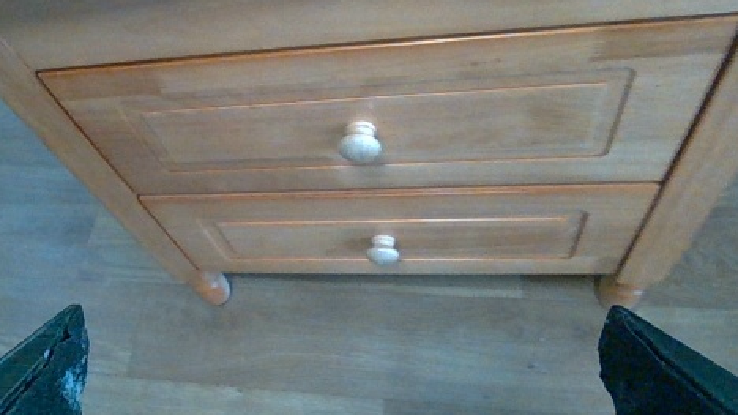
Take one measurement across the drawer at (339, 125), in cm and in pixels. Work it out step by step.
Actual span ≈ 36.6 cm
Opposite edges: (95, 144), (704, 97)
Span in pixels = √((704 − 95)² + (144 − 97)²) = 611 px
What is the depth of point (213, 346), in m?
0.681
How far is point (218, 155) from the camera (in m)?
0.427
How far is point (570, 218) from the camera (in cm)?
44.9
